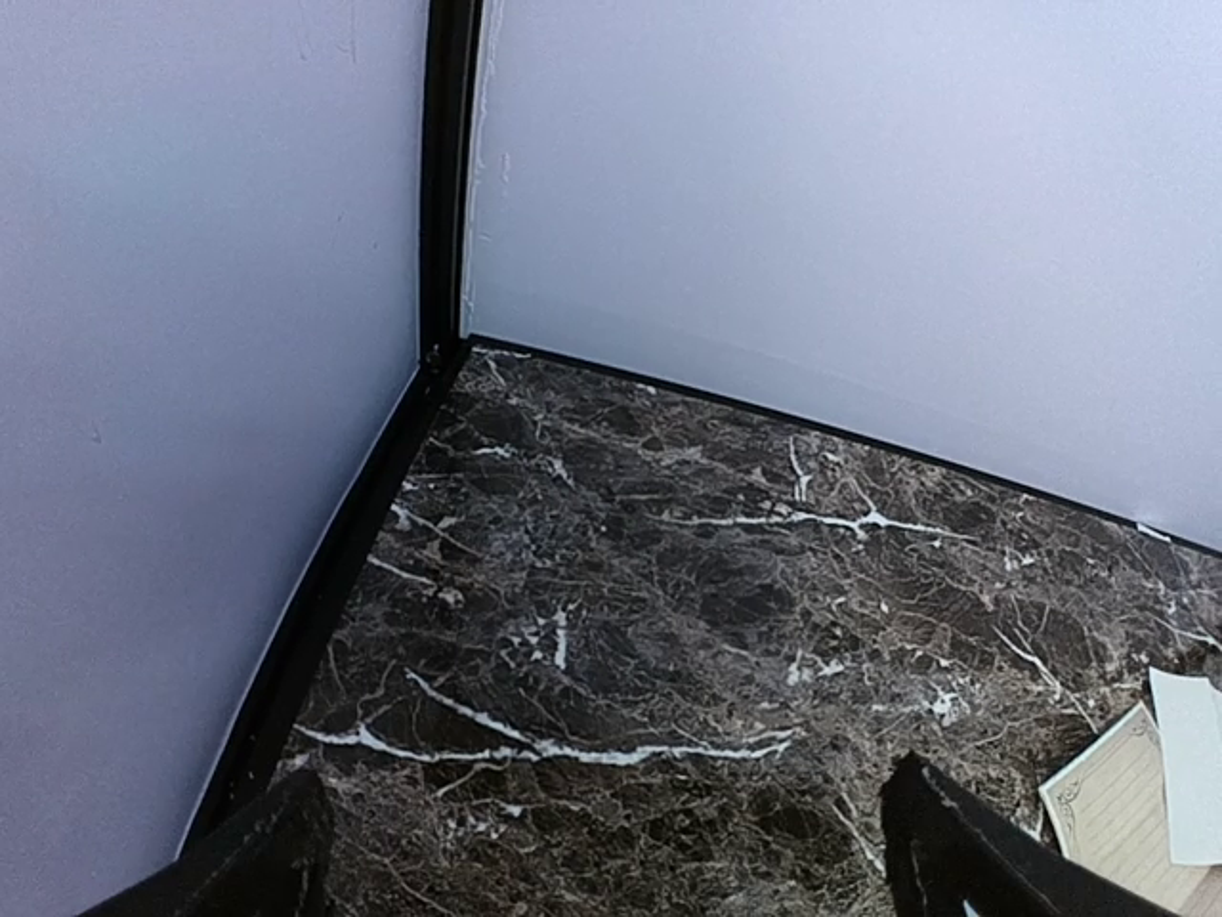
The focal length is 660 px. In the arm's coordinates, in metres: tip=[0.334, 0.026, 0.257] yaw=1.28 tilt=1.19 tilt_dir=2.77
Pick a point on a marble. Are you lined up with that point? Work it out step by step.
Marble: at (646, 640)
Spot straight below the gripper: (514, 916)
Offset right in the picture ≈ 0.072 m
Offset up in the picture ≈ 0.165 m
Picture right, in the arm's axes = (cos(yaw), sin(yaw)) = (cos(1.28), sin(1.28)) = (0.287, 0.958)
Picture up, in the arm's axes = (-sin(yaw), cos(yaw)) = (-0.958, 0.287)
Move = offset right * picture right + offset up * picture up = 0.072 * (0.287, 0.958) + 0.165 * (-0.958, 0.287) = (-0.137, 0.116) m
Goal = tip + move = (0.334, 0.026) + (-0.137, 0.116) = (0.197, 0.142) m
Length of the move = sqrt((-0.137)^2 + 0.116^2) = 0.180 m
Lined up (within 0.02 m)? 0.180 >= 0.02, so no
